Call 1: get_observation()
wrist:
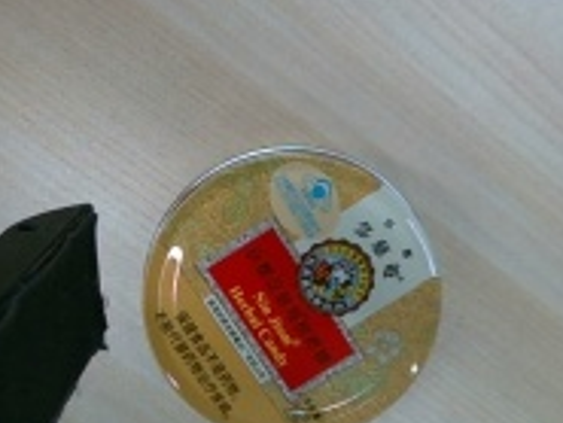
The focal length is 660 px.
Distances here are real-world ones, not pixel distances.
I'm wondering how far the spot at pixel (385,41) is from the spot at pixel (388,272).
approximately 0.060 m
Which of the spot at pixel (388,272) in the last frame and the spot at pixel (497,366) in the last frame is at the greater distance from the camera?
the spot at pixel (497,366) in the last frame
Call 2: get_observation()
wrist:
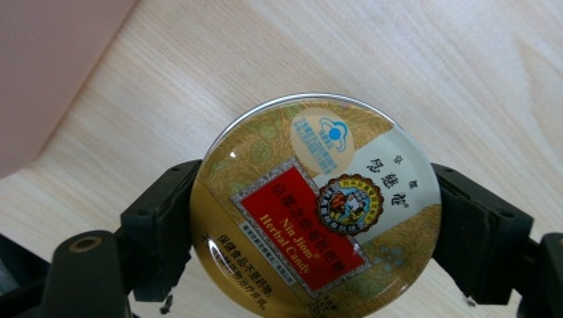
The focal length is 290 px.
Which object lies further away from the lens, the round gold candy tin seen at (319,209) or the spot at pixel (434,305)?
the spot at pixel (434,305)
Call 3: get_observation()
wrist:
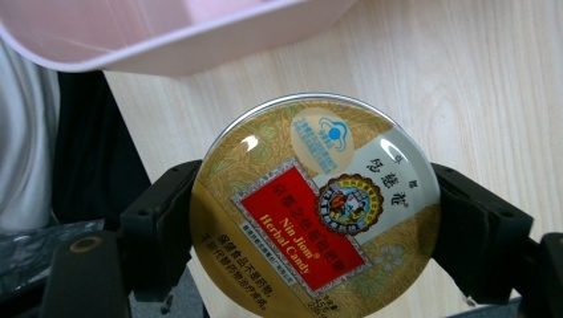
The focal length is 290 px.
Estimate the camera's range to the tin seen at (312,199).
approximately 0.068 m
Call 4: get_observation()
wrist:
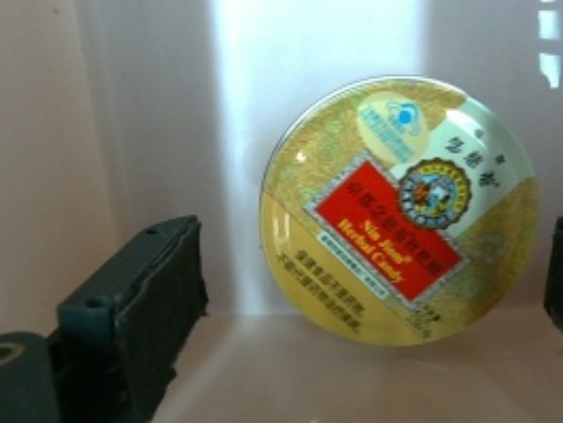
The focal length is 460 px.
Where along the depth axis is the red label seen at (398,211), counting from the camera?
approximately 0.109 m
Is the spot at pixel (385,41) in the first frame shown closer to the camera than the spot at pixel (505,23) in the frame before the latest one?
yes
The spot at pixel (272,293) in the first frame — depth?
approximately 0.152 m
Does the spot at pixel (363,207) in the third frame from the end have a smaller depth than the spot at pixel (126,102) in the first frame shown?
yes
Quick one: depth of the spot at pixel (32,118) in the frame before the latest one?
approximately 0.262 m
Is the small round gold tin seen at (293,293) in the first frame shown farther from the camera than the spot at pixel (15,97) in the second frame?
yes
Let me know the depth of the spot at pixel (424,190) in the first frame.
approximately 0.175 m
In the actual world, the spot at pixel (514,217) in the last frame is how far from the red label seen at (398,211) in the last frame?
approximately 0.029 m
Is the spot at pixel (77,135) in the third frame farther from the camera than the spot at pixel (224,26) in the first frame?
yes
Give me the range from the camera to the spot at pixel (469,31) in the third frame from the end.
approximately 0.138 m
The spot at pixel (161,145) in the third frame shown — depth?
approximately 0.238 m
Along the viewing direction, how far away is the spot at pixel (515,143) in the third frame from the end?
approximately 0.151 m
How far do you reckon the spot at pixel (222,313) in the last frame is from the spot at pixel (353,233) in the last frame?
approximately 0.058 m
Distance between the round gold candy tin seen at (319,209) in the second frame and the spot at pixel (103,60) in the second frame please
approximately 0.136 m
